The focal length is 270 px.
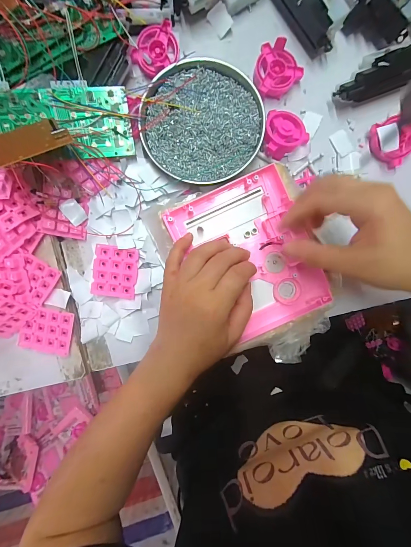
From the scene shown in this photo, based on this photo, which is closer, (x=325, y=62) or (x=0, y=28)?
(x=0, y=28)

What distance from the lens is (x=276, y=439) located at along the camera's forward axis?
248mm

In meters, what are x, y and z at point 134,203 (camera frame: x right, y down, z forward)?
(-0.082, -0.082, 0.308)

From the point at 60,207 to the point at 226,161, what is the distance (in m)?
0.199

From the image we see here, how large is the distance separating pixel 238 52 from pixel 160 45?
0.302 ft

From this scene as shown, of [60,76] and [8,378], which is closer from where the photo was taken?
[60,76]

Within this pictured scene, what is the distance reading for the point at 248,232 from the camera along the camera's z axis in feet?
0.968

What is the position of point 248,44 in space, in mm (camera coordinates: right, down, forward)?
(51, -272, 315)

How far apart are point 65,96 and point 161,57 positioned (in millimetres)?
116

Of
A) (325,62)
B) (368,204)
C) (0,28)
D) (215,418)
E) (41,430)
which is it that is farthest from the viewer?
(41,430)

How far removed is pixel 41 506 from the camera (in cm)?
26.0

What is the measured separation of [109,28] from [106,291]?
27.5cm

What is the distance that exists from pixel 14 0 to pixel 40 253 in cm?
23.1

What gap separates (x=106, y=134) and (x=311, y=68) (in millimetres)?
256

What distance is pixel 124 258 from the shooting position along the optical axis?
0.316 meters

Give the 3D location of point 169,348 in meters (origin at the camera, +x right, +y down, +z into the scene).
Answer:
(-0.034, 0.071, 0.253)

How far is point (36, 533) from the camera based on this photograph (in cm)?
24.9

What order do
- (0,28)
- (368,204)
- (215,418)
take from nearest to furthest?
(368,204)
(0,28)
(215,418)

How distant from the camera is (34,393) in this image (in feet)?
2.638

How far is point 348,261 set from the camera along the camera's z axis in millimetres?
208

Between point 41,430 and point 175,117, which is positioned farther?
point 41,430

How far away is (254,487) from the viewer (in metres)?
0.201

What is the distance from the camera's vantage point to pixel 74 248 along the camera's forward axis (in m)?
0.326
